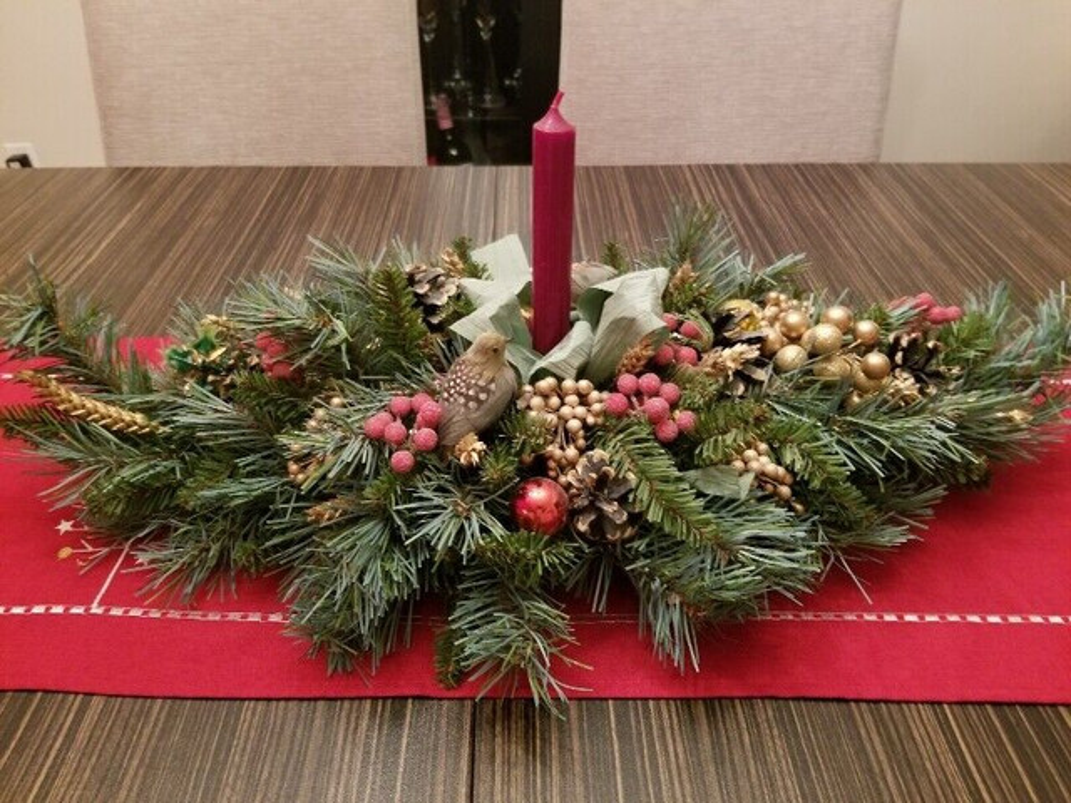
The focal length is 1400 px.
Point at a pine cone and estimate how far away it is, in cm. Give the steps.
Location: (89, 407)
Endpoints: (15, 377), (161, 430)
Size in pixels = sqrt((161 - 15)**2 + (430 - 377)**2) = 155 px
True size ~ 9.2 cm
Depth = focal length * true size / size in pixels = 1400 * 9.2 / 155 = 83.1 cm
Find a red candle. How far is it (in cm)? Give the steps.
Location: (549, 226)
Endpoints: (549, 350), (559, 92)
Size in pixels = sqrt((559 - 549)**2 + (350 - 92)**2) = 258 px
True size ~ 14.6 cm
Depth = focal length * true size / size in pixels = 1400 * 14.6 / 258 = 79.2 cm
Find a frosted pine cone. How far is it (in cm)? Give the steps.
Location: (599, 499)
Endpoints: (586, 454), (611, 542)
Size in pixels = sqrt((611 - 586)**2 + (542 - 454)**2) = 91 px
True size ~ 5.1 cm
Depth = focal length * true size / size in pixels = 1400 * 5.1 / 91 = 78.5 cm
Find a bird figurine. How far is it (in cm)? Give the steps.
Location: (476, 388)
Endpoints: (447, 445), (501, 335)
Size in pixels = sqrt((501 - 447)**2 + (445 - 335)**2) = 123 px
True size ~ 6.9 cm
Depth = focal length * true size / size in pixels = 1400 * 6.9 / 123 = 78.5 cm
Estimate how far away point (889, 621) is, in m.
0.806
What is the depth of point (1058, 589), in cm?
83.2
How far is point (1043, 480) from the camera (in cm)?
92.1
